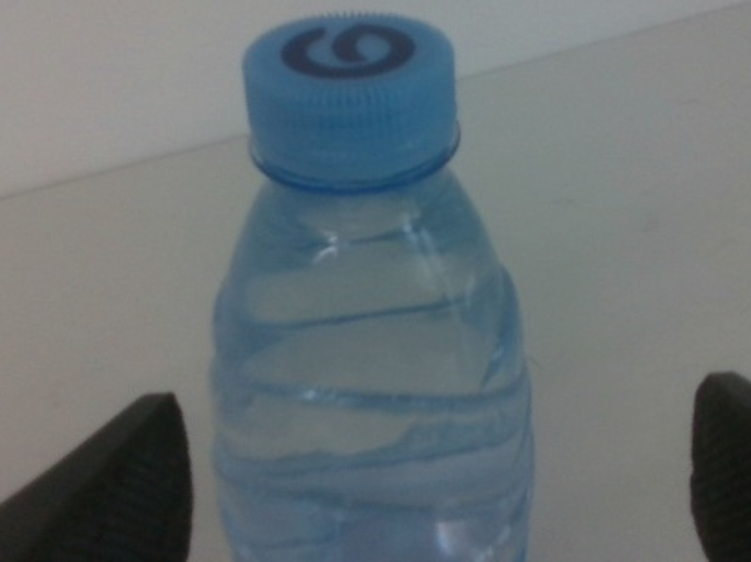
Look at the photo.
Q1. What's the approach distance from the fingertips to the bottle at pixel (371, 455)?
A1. Around 12.5 centimetres

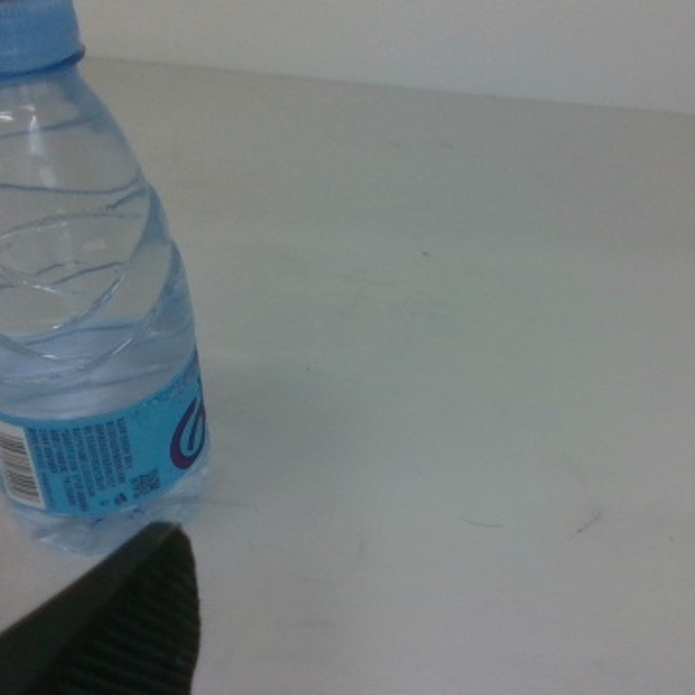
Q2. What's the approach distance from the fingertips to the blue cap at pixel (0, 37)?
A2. Around 9.7 centimetres

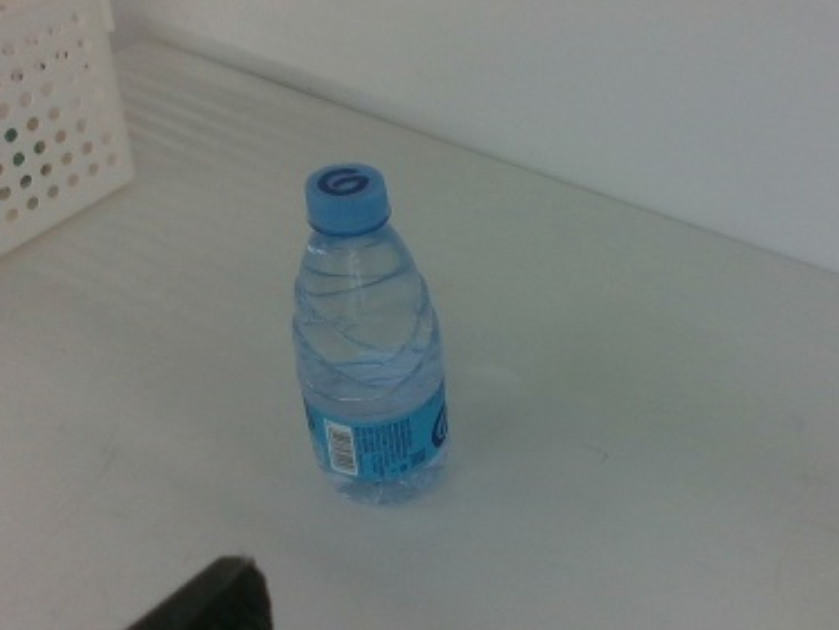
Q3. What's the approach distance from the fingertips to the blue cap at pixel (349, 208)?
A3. Around 28.4 centimetres

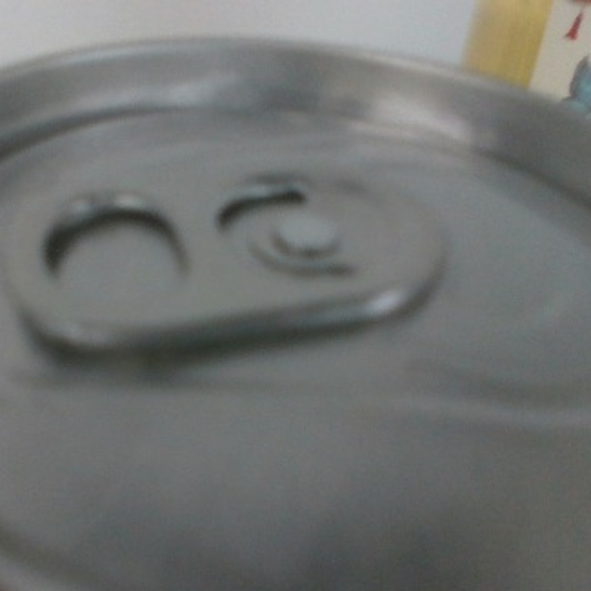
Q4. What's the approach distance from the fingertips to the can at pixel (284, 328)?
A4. Around 11.9 centimetres

